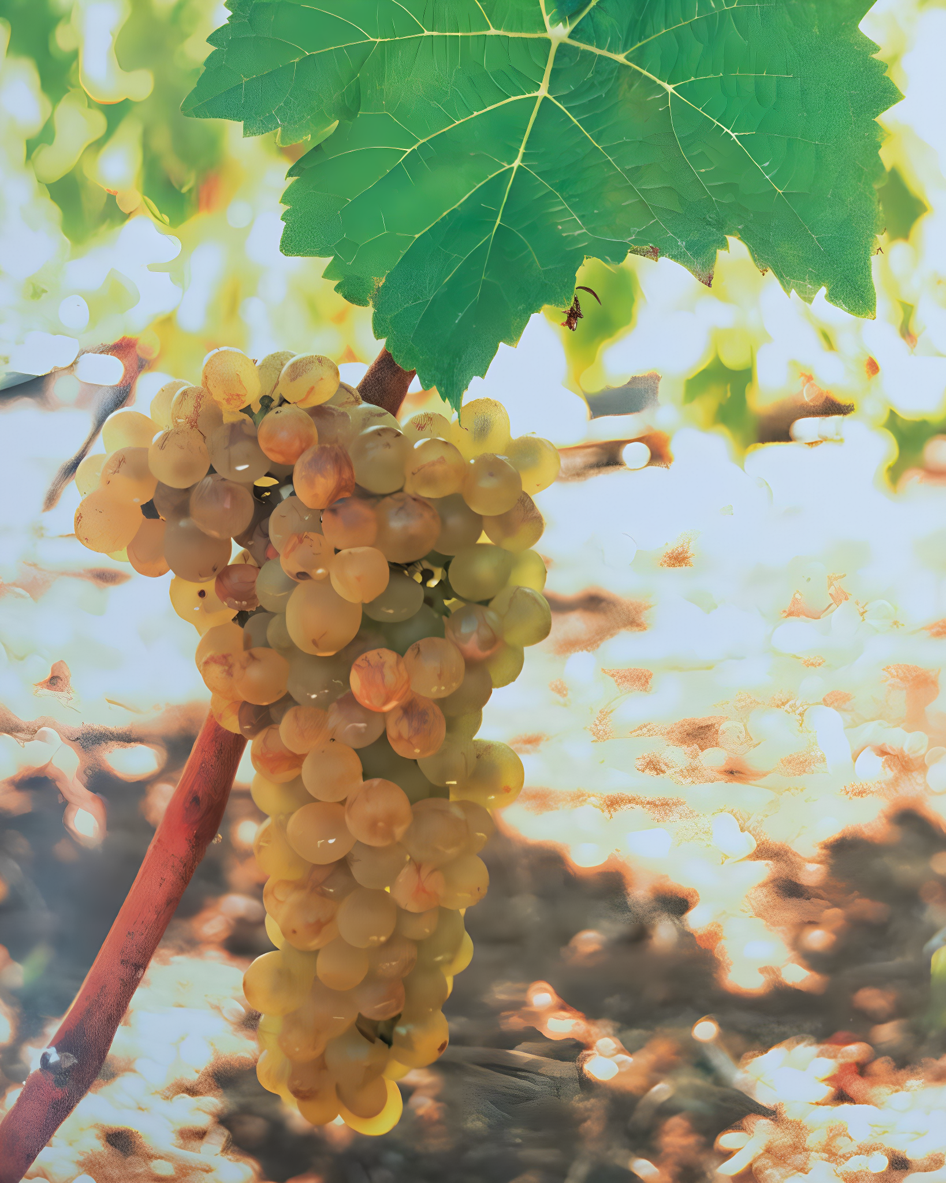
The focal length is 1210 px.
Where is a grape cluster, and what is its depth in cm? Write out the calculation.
Position in the image: (342, 680)
Edges: (306, 355), (395, 1118)
Span in the image = √((395 - 306)² + (1118 - 355)²) = 768 px
Real span ≈ 18.5 cm
Depth = focal length · real span / span in the image = 1210 · 18.5 / 768 = 29.1 cm
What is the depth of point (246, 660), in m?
0.287
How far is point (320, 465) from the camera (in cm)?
27.3
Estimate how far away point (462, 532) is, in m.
0.292
